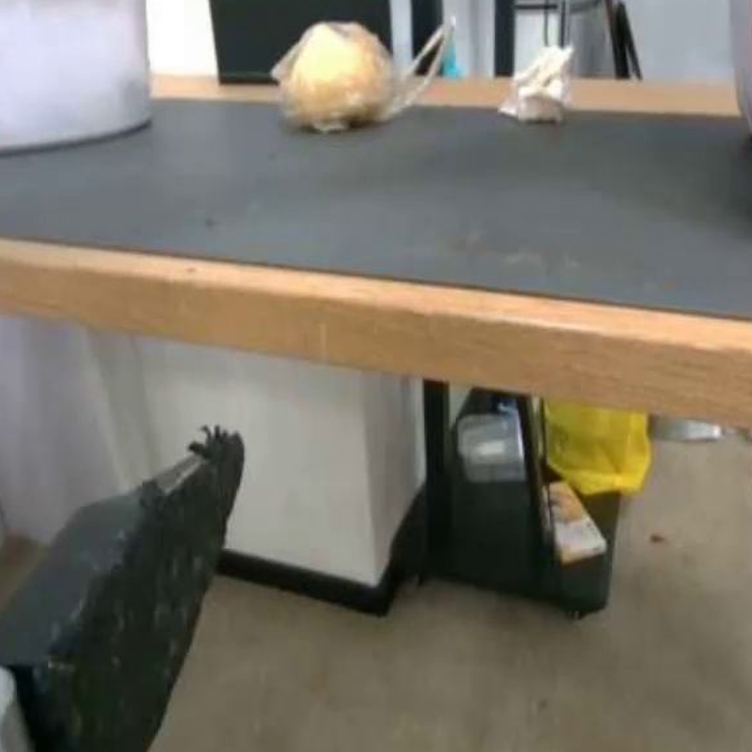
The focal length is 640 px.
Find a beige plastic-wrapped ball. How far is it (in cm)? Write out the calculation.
Location: (338, 73)
Endpoints: (279, 89), (393, 61)
Size in pixels = sqrt((393 - 279)**2 + (89 - 61)**2) = 117 px
Real size ~ 9.7 cm
Depth = focal length * real size / size in pixels = 640 * 9.7 / 117 = 53.1 cm
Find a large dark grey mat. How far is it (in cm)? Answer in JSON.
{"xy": [456, 206], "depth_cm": 34.2}
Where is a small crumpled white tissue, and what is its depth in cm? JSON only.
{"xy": [537, 88], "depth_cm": 52.4}
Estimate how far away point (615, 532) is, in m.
1.325
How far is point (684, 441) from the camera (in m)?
1.667
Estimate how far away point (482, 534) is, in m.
1.347
